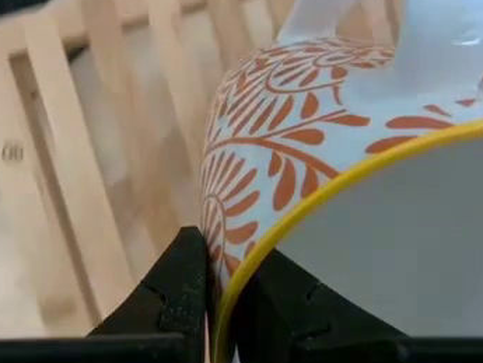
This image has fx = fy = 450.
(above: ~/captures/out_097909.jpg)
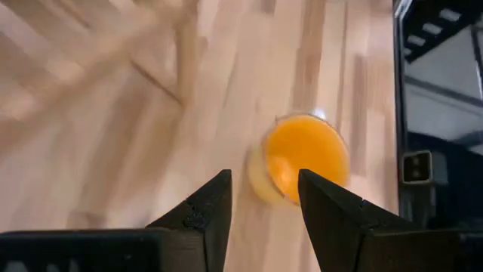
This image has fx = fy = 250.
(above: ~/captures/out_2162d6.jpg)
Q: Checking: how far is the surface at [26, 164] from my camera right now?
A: It's roughly 0.274 m from the lens.
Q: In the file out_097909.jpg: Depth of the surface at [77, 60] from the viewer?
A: Estimated at 0.208 m.
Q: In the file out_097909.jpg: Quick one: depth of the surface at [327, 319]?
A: That's 0.066 m.
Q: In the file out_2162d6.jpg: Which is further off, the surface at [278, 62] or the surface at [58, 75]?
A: My answer is the surface at [278, 62].
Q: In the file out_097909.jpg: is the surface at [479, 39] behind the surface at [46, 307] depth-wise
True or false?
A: False
